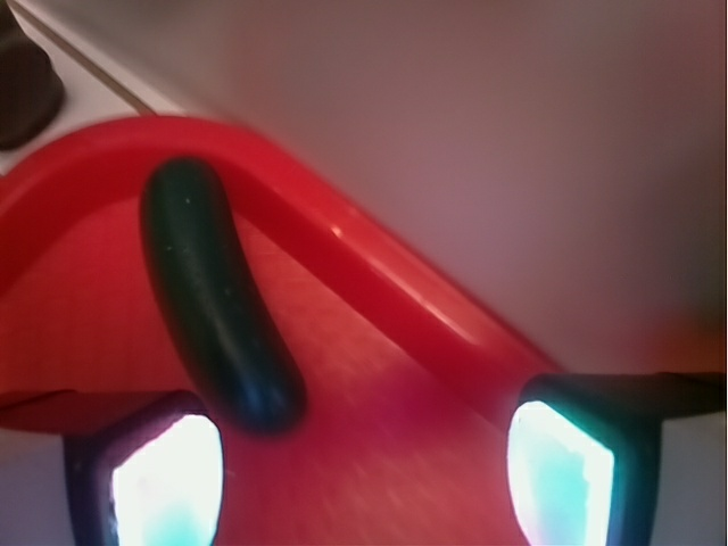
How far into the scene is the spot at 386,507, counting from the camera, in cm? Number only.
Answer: 10.7
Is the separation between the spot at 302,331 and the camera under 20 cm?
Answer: yes
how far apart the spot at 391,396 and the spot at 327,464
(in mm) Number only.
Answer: 28
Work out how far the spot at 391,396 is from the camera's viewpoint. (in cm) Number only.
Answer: 11.8
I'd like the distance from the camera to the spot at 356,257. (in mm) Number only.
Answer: 119
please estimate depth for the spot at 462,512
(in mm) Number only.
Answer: 108
